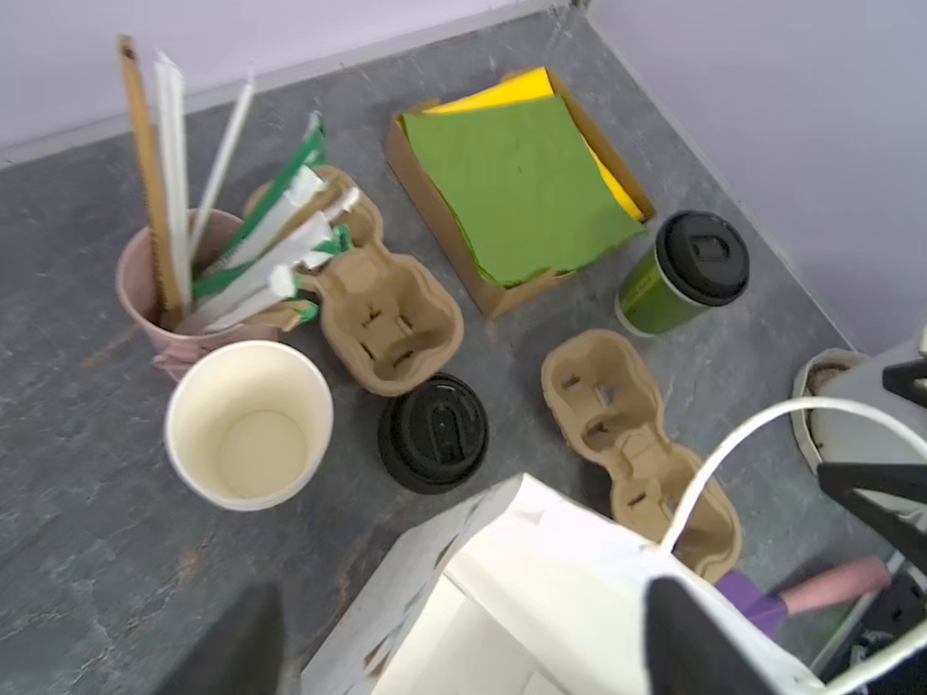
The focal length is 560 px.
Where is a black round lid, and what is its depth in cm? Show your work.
Pixel: (704, 258)
Endpoints: (667, 221), (739, 292)
Apparent span = sqrt((739 - 667)**2 + (292 - 221)**2) = 101 px
Actual span ~ 8.5 cm
Depth = focal length * actual span / apparent span = 560 * 8.5 / 101 = 47.1 cm
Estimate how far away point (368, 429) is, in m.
0.477
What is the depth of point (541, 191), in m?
0.583
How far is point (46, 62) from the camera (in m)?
0.478
